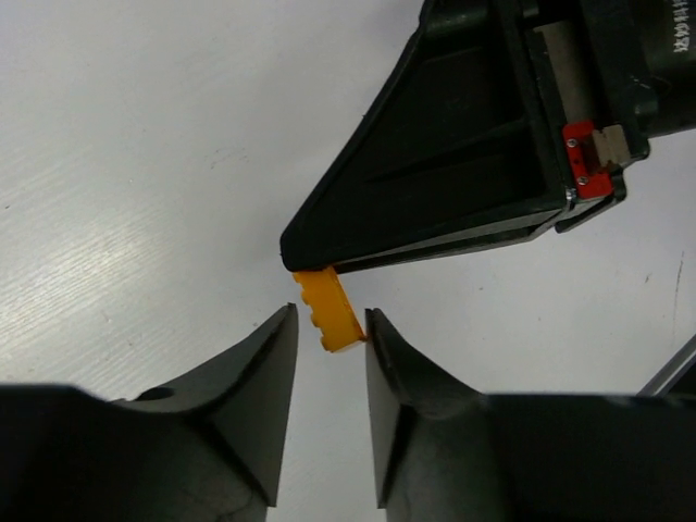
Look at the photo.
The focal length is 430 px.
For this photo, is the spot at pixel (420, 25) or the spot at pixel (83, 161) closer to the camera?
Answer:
The spot at pixel (420, 25)
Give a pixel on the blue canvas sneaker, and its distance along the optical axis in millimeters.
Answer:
Not in the image
